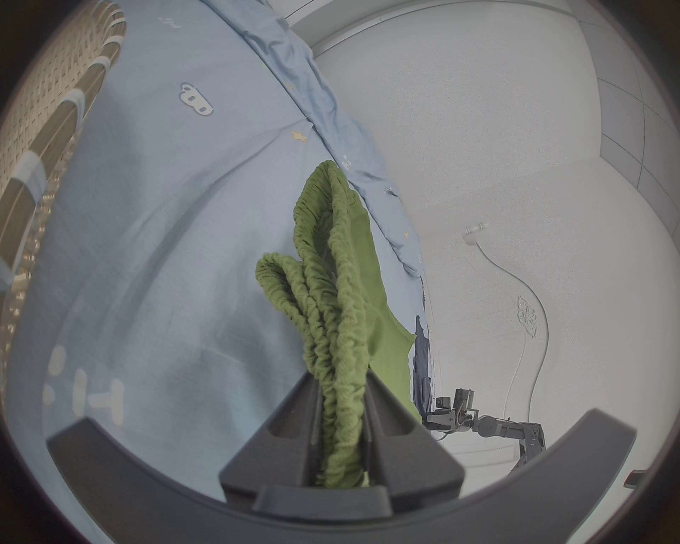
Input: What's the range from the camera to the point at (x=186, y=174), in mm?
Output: The depth is 106 mm.
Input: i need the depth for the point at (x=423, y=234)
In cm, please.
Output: 140.0 cm from the camera.
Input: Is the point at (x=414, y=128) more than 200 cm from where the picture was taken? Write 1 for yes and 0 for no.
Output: 0
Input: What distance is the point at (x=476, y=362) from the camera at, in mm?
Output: 714 mm or so.
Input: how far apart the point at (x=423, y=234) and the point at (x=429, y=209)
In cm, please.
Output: I get 35.0 cm.
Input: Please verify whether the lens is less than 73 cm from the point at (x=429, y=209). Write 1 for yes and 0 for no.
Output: 0
